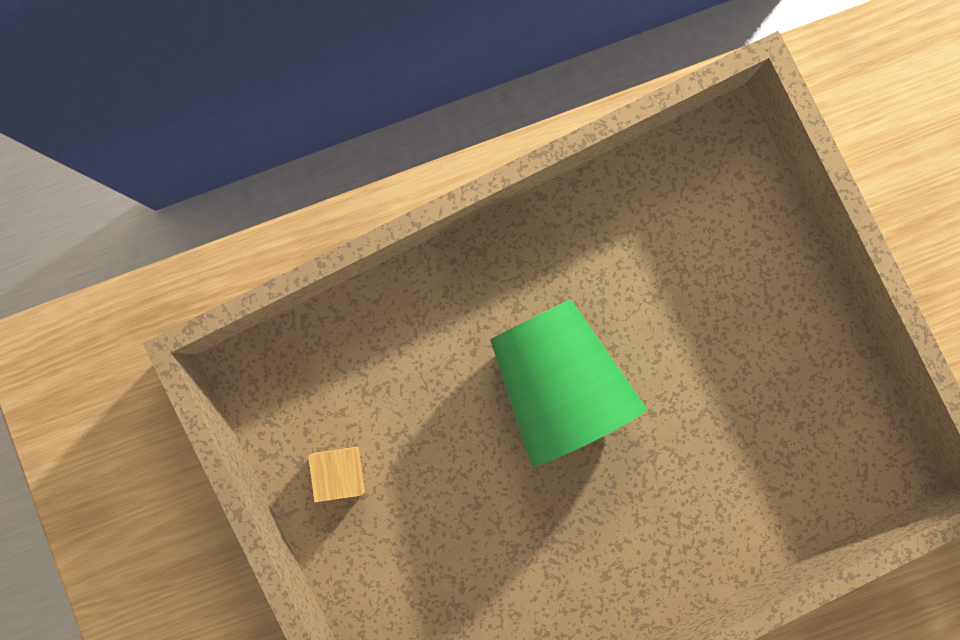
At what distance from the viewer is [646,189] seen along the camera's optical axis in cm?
86.1

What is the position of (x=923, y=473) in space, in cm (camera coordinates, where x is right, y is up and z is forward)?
(27.1, -9.4, 85.5)

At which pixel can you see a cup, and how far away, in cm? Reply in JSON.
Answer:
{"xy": [562, 383], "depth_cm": 78.6}

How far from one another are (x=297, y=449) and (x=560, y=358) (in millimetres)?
180

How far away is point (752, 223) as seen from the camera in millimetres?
860

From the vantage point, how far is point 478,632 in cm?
85.1

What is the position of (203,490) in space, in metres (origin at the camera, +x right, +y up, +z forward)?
(-0.169, -0.104, 0.857)

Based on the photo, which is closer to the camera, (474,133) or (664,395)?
(664,395)

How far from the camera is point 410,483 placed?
854mm

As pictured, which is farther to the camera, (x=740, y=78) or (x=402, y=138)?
(x=402, y=138)

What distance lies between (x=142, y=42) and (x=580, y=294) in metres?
0.402

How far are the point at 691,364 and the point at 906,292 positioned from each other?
138 mm

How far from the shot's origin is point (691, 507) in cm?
85.4

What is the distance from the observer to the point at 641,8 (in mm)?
1543

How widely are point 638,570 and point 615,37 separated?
935 millimetres

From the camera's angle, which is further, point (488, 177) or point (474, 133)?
point (474, 133)

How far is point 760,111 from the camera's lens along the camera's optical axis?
2.820 ft

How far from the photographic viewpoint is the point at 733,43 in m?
1.678
